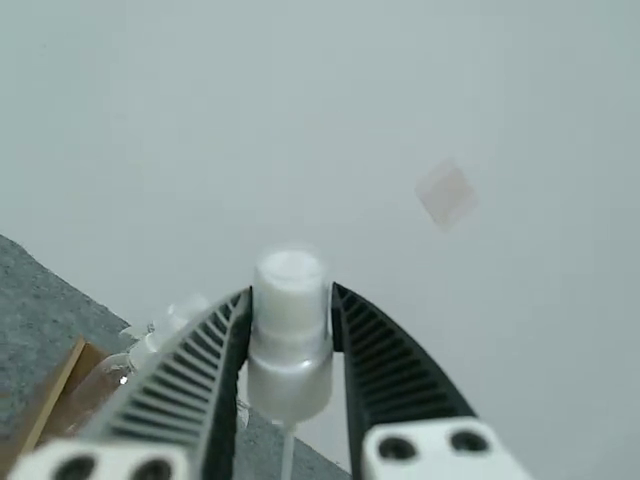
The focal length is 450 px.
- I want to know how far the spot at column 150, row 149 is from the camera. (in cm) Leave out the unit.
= 48.4
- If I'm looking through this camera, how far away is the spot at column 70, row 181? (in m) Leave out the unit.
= 0.482
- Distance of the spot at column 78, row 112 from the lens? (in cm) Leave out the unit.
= 45.8
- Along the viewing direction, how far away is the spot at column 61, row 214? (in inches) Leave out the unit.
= 19.4
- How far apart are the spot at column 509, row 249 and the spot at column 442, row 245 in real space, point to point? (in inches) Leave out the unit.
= 3.7
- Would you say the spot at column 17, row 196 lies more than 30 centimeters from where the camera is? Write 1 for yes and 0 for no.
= 1
